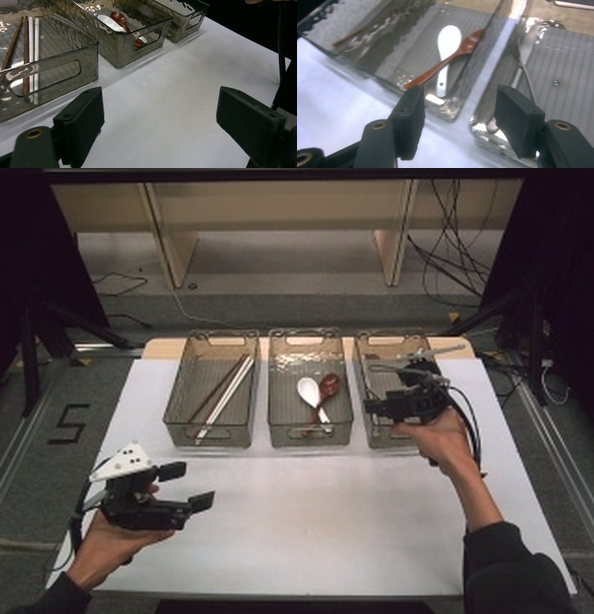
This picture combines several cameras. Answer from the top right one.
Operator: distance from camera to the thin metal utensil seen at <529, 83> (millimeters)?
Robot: 240 mm, roughly.
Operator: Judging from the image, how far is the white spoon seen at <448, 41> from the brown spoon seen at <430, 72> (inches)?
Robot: approx 2.8 in
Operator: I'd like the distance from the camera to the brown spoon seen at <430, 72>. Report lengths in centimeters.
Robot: About 25.7 cm from the camera.
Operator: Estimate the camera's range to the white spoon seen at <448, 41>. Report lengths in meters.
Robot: Maybe 0.289 m.
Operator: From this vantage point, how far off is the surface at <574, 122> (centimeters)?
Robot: Its depth is about 20.5 cm.
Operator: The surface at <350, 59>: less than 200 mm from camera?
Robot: No.
